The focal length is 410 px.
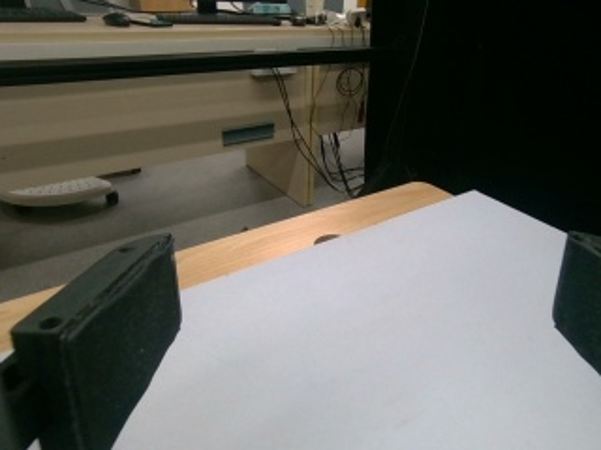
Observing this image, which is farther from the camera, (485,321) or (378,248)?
(378,248)

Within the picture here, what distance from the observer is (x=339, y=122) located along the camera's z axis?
5.800 ft

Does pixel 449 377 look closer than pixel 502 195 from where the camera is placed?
Yes

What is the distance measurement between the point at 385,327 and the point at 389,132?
1244mm

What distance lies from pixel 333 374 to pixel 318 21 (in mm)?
1641

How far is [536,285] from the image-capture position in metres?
0.409

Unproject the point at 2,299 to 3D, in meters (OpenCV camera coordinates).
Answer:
(-0.921, 0.230, 1.307)

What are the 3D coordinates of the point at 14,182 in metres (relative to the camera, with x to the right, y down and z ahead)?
(-0.836, -0.124, 1.230)

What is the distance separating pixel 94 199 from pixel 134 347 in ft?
6.584

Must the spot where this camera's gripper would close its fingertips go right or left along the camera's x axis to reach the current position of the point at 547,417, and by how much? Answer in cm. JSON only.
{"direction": "right", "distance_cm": 16.2}

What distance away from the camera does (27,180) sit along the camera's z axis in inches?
49.08

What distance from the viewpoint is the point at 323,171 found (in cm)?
187.3

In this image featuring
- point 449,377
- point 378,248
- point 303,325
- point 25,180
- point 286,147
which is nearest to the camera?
point 449,377

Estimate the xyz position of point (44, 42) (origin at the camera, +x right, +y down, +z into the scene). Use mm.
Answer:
(-658, -471, 1077)

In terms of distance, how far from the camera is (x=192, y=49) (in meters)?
1.289

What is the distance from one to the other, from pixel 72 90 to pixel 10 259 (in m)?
0.692

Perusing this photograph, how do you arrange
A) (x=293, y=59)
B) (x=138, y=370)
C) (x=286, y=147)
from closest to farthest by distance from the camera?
1. (x=138, y=370)
2. (x=293, y=59)
3. (x=286, y=147)

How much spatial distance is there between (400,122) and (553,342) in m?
1.208

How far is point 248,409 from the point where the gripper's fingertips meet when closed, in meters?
0.220

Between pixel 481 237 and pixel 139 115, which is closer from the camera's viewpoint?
pixel 481 237

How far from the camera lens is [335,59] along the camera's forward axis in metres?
1.223

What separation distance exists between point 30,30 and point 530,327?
4.428 feet

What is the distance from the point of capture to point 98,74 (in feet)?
3.004

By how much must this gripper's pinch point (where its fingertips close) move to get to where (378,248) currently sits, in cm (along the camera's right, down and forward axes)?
(7.4, 2.0, 35.3)

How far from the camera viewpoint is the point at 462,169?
1.548 metres

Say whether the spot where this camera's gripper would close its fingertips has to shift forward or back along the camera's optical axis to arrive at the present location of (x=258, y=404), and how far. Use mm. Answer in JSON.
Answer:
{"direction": "forward", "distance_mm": 179}

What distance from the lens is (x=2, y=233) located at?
1.621m
